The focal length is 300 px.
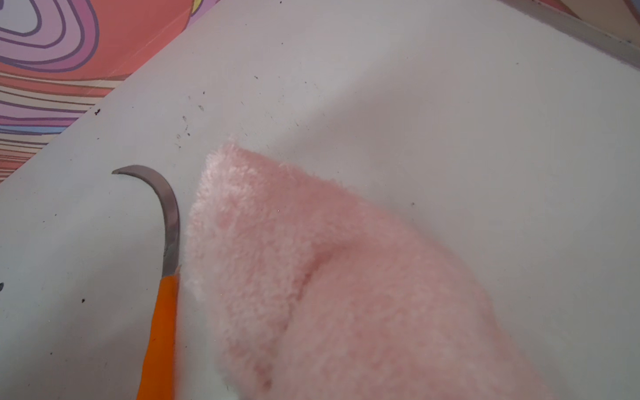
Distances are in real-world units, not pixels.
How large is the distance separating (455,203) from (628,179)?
95mm

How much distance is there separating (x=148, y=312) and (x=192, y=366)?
6.9cm

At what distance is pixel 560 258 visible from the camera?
0.183 meters

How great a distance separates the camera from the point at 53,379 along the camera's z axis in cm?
26.8

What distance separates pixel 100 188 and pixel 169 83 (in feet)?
0.498

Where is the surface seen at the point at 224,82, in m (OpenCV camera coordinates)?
(-0.115, -0.132, 0.344)

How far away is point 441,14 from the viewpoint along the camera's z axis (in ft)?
0.907

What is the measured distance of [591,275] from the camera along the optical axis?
0.176 meters

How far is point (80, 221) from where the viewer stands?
1.109 feet

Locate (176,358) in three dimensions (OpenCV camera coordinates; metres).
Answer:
(-0.115, 0.118, 0.236)

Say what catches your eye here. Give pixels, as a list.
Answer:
- pink rag (353,308)

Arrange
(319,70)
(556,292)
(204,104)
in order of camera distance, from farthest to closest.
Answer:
1. (204,104)
2. (319,70)
3. (556,292)

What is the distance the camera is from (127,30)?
40.6 cm

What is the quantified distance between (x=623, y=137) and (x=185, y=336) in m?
0.336

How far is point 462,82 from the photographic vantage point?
245 mm

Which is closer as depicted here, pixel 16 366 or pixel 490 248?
pixel 490 248

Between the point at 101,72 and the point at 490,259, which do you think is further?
the point at 101,72

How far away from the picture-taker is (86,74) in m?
0.416
